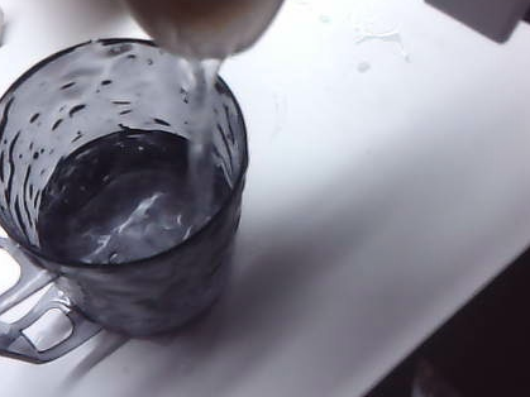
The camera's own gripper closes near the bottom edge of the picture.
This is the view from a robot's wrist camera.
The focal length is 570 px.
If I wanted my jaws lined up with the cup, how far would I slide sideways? 4.6 cm left.
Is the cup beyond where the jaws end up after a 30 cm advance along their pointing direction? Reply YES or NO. NO.
